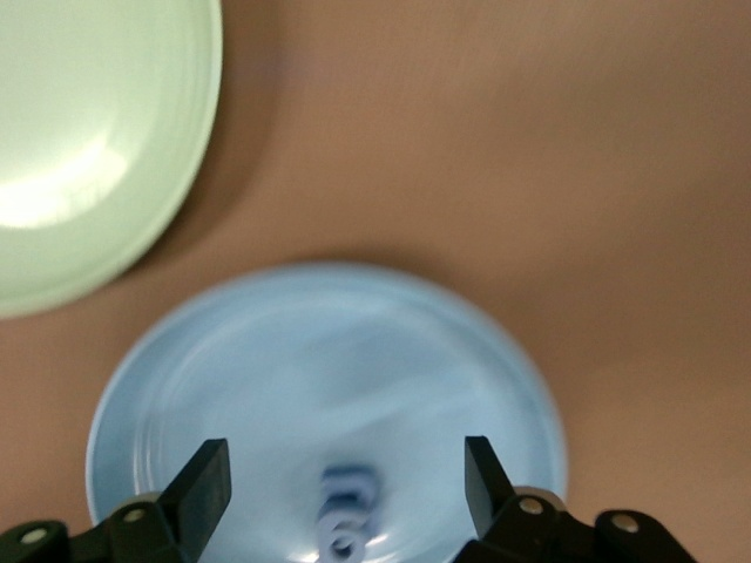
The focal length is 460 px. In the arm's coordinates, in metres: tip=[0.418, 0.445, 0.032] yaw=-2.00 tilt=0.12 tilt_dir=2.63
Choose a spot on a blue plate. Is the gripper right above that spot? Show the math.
Blue plate: pixel (322, 366)
Spot straight below the gripper: (352, 407)
Error right in the picture ≈ -0.012 m
Error up in the picture ≈ 0.019 m
Picture right, in the arm's axes = (cos(yaw), sin(yaw)) = (cos(-2.00), sin(-2.00)) = (-0.416, -0.909)
Picture up, in the arm's axes = (-sin(yaw), cos(yaw)) = (0.909, -0.416)
Move = error right × picture right + error up × picture up = -0.012 × (-0.416, -0.909) + 0.019 × (0.909, -0.416) = (0.022, 0.003) m
Goal = tip + move = (0.418, 0.445) + (0.022, 0.003) = (0.440, 0.448) m
Distance to move = √(0.022² + 0.003²) = 0.022 m
Lined up (within 0.02 m)? 0.022 ≥ 0.02, so no
